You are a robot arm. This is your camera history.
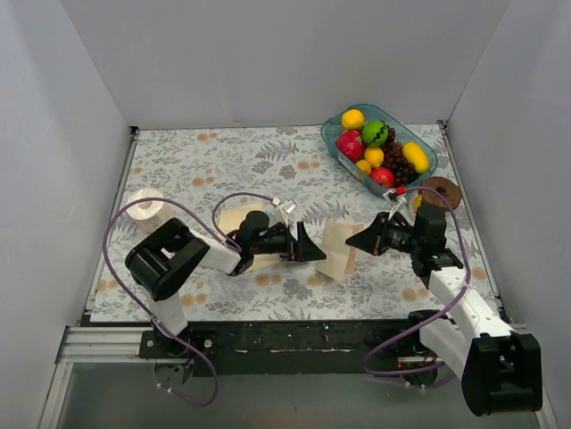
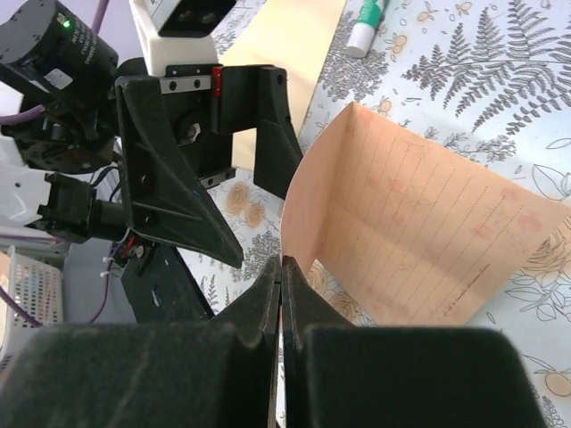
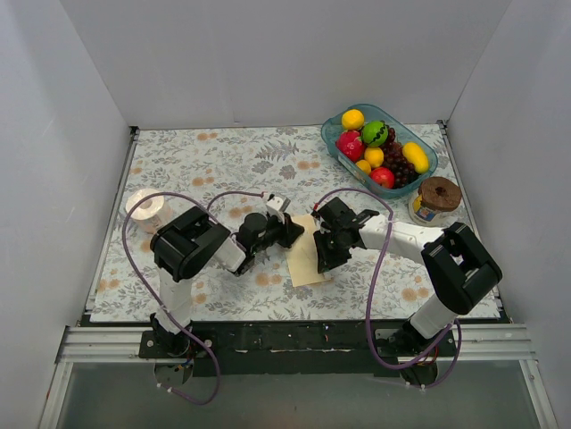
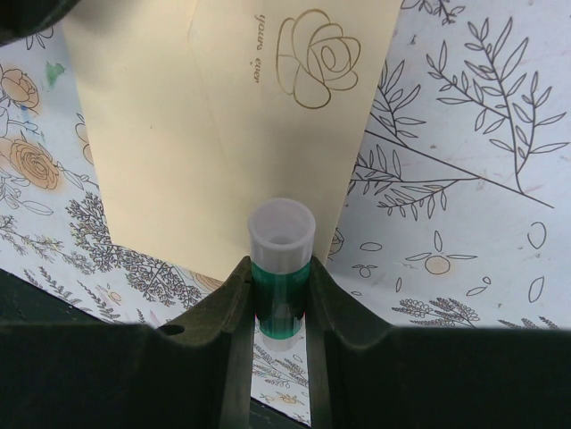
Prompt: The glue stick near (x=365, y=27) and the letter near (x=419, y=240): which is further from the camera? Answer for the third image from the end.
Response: glue stick

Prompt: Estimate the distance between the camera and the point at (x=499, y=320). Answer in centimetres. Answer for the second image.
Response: 20.5

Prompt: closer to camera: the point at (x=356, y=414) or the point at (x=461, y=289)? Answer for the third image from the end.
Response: point at (x=356, y=414)

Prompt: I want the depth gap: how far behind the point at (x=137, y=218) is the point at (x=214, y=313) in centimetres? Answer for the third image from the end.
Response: 15.7

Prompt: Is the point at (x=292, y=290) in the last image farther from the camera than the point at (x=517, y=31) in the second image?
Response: nope

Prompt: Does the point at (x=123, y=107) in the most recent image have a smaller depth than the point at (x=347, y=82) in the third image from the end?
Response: yep

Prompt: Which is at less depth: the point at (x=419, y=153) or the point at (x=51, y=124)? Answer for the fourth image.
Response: point at (x=419, y=153)

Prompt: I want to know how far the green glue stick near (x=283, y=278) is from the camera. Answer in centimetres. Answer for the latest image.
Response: 10.6

